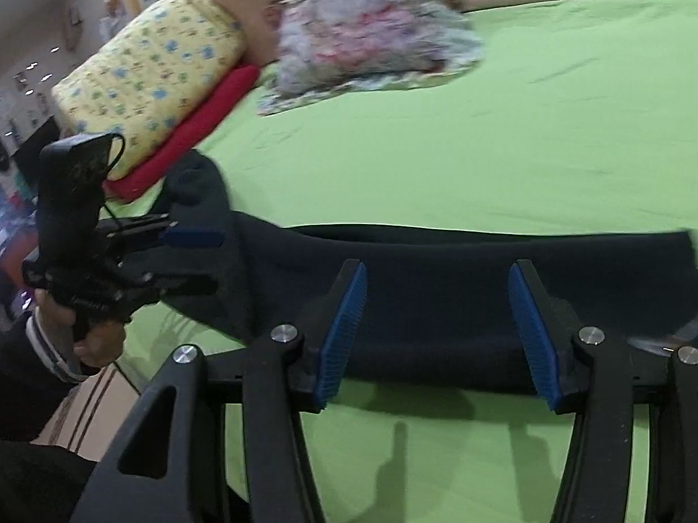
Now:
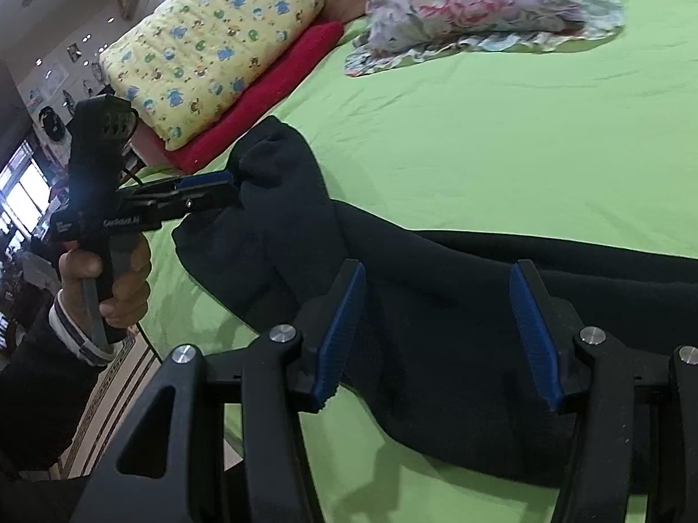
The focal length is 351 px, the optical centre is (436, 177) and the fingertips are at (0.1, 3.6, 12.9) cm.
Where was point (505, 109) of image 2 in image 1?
[369, 139]
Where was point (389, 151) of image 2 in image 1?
[282, 176]
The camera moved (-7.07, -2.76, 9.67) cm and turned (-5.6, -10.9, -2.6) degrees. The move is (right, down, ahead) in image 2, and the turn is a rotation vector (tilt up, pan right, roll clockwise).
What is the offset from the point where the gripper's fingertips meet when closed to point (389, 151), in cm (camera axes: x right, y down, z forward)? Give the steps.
Same point in image 1: (282, 176)
Lens distortion: too large to triangulate
Estimated depth ≈ 38.4 cm
Right of the camera = (x - centre x) · depth / focal length = (389 - 436) · 38.4 / 351 = -5.1 cm
Down from the camera = (y - centre y) · depth / focal length = (151 - 177) · 38.4 / 351 = -2.8 cm
From the fingertips = (right, down, depth) - fingertips = (-5.1, -2.8, 38.4) - (0.1, 3.6, 12.9) = (-5.2, -6.4, 25.5) cm
Between the fingers? no
